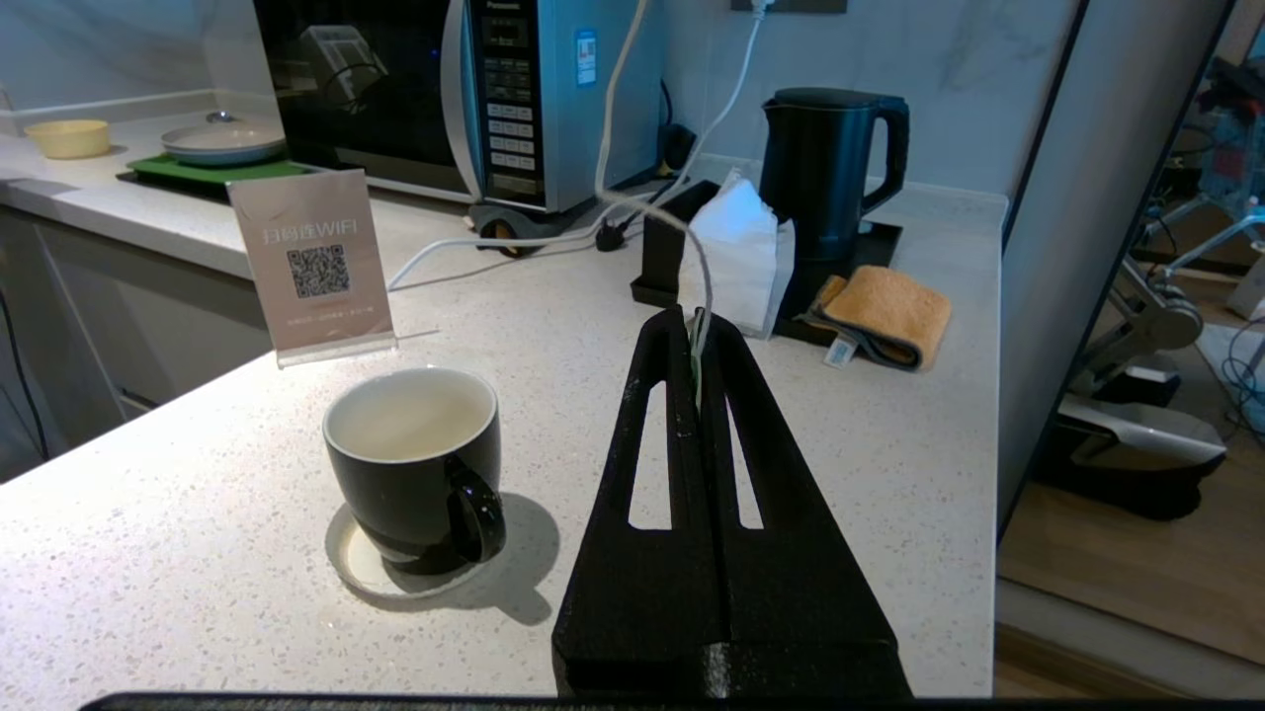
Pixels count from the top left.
Prompt: Ignore everything else; how wide is the small pale tag near (304, 218)? No need to be exact.
Response: 98 millimetres

Prompt: So which is further, the small round white saucer near (367, 574) or the small pale tag near (304, 218)?
Response: the small pale tag

Prompt: I'd like to know the width of the cup near (410, 428). No need to be exact.
Response: 81 millimetres

Prompt: How long is the small pale tag near (304, 218) please? No need to be exact.
Response: 156 millimetres

Prompt: how far the small round white saucer near (367, 574) from the small pale tag near (304, 218)
No need to be exact.
Response: 303 millimetres

